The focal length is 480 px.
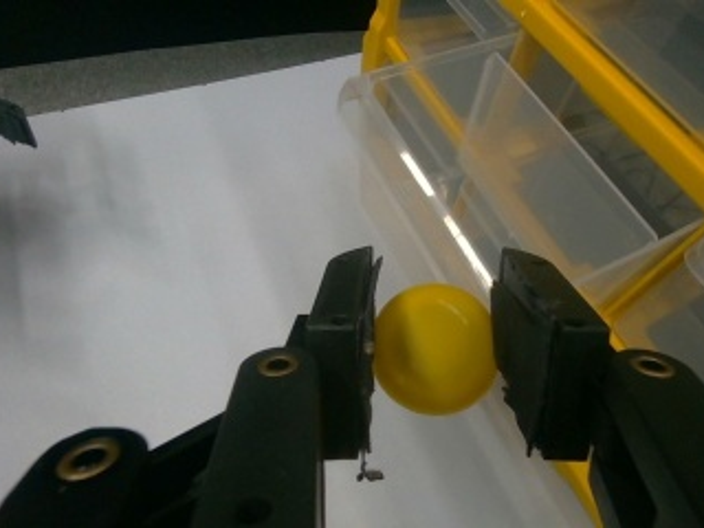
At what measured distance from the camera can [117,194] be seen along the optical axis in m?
0.402

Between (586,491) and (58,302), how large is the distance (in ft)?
1.221

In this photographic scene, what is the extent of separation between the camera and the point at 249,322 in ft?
1.150

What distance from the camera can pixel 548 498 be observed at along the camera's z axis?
0.296 meters

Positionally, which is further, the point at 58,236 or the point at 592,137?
the point at 58,236

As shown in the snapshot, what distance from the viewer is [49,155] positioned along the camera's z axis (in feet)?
1.372

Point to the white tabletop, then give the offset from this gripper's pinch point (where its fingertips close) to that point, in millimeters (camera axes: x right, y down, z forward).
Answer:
(144, 287), offset (-169, 8, 249)

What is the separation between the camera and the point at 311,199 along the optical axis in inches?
16.21

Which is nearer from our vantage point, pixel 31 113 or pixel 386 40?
pixel 386 40

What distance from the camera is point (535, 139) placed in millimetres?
210

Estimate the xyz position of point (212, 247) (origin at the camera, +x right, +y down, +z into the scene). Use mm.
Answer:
(-108, -13, 382)

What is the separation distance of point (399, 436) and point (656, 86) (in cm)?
24.5

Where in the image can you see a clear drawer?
[537,188]

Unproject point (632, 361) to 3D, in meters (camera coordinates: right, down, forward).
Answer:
(0.040, 0.014, 0.065)

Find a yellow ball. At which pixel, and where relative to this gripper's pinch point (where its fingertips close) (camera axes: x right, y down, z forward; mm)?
(434,348), offset (-3, 7, -27)

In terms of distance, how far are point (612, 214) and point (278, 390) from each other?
16.6 centimetres

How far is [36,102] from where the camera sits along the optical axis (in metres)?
1.319

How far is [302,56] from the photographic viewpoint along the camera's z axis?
4.618 feet

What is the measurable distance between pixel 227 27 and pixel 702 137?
141.3 centimetres

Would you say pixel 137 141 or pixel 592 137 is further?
pixel 137 141
